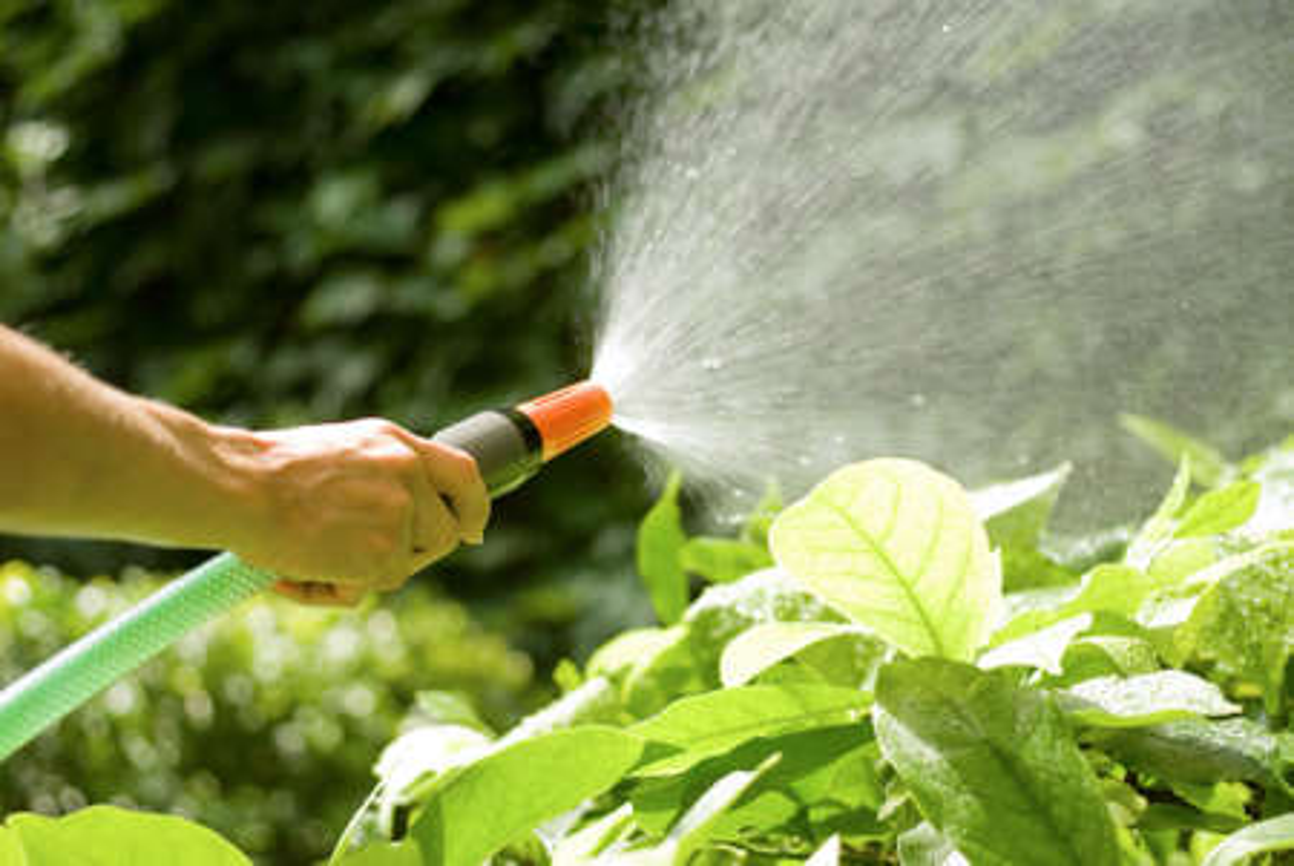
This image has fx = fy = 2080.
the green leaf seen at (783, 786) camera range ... 0.777 m
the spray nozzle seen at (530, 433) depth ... 0.930 m
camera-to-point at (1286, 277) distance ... 1.024 m
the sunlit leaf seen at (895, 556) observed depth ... 0.745 m
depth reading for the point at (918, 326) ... 1.131 m
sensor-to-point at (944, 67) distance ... 1.113 m
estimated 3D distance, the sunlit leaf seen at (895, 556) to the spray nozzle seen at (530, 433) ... 0.237 m
